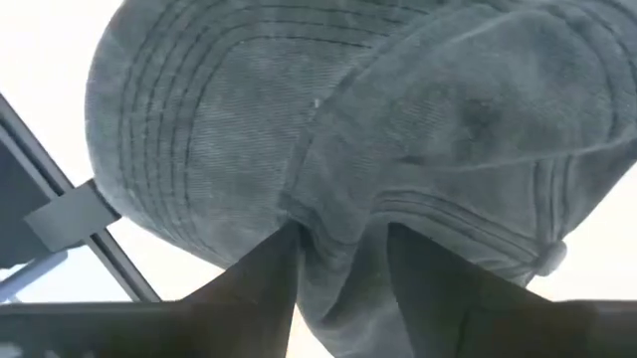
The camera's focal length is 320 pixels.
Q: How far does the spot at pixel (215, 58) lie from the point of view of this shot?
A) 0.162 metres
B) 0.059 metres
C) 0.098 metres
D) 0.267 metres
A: C
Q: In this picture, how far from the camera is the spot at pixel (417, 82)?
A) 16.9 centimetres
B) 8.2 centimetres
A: B
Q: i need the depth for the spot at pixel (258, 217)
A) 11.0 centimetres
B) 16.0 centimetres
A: A
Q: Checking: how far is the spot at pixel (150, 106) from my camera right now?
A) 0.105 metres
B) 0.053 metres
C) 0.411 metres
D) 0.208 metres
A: A
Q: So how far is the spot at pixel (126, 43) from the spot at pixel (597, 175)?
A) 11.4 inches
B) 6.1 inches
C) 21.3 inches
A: B
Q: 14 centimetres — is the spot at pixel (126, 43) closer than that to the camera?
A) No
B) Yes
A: B
